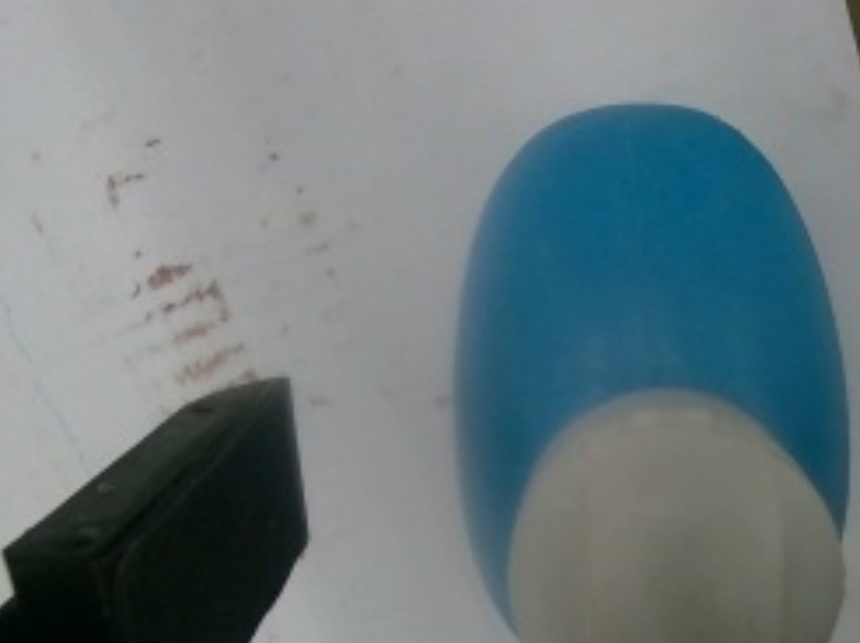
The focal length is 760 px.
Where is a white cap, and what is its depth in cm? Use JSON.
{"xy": [676, 571], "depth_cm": 6.7}
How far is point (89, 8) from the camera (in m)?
0.25
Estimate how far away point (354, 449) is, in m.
0.28
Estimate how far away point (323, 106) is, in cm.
25.6
